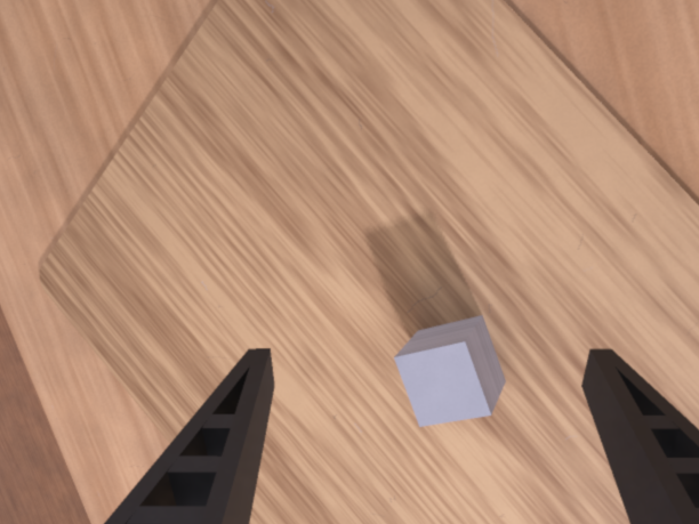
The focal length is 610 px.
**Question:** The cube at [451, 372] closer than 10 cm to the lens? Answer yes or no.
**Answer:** No.

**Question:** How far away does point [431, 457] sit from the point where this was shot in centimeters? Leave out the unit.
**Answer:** 22.0

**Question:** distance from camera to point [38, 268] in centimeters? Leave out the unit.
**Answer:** 28.5

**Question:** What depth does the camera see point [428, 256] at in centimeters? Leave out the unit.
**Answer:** 20.1

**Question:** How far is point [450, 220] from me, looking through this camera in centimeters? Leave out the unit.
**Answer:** 19.5

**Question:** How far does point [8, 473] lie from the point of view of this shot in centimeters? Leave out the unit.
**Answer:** 174.5

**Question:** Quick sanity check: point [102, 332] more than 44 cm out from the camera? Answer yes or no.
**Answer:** No.

